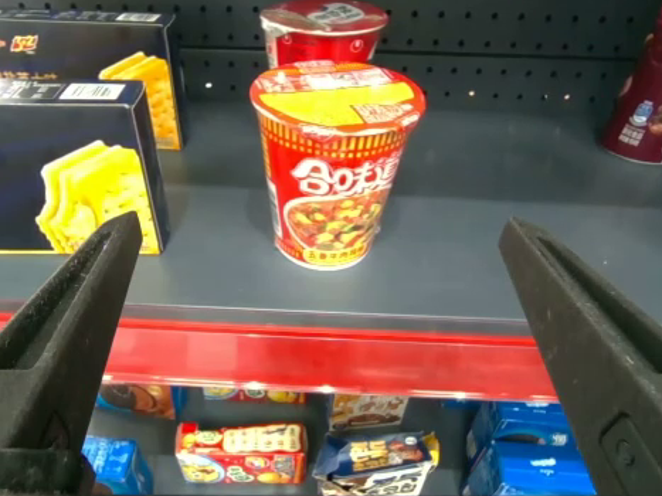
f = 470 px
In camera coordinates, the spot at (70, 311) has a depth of 0.08 m.
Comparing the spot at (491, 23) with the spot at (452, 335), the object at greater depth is the spot at (491, 23).
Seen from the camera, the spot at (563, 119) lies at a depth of 0.47 m.
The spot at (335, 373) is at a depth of 0.26 m.
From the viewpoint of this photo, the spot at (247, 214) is 0.32 m away.
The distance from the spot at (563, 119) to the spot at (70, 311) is 0.49 m.
